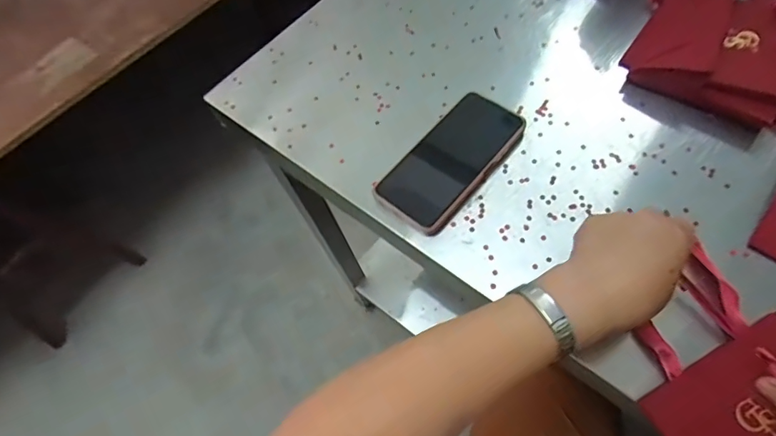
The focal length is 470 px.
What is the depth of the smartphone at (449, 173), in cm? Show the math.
Edge pixels: (501, 105), (400, 217)
True span across the line of sight ~ 15.2 cm
Apparent span = sqrt((501 - 400)**2 + (217 - 105)**2) = 151 px
Distance = focal length * true span / apparent span = 470 * 15.2 / 151 = 47.3 cm
